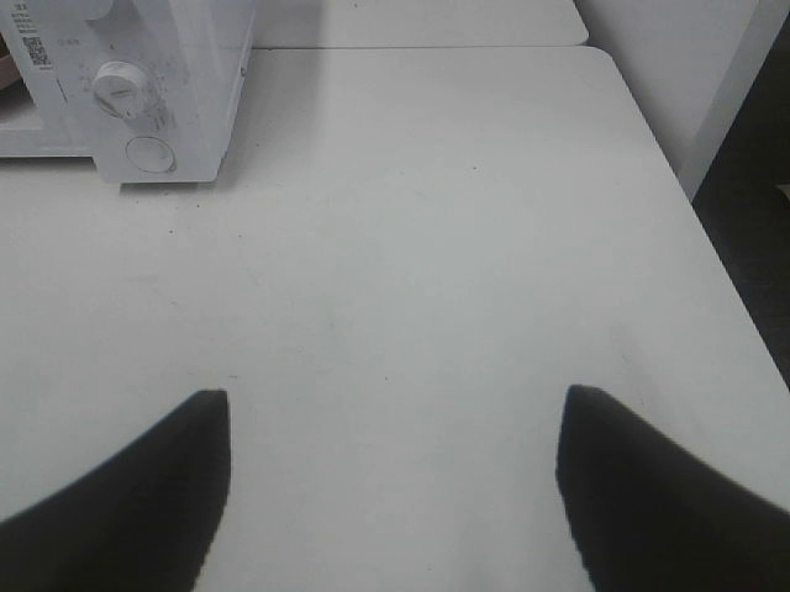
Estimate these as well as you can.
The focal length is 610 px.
Prompt: Relative to the claw's center line in the wrist camera, how far up or down is the microwave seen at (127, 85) in mm?
Response: up by 39

Prompt: Teleop check — nudging the hand 700 millimetres forward, would it still be short of the microwave?
Response: no

Prompt: For the microwave, what's the left/right correction for the gripper in mm?
Response: left by 177

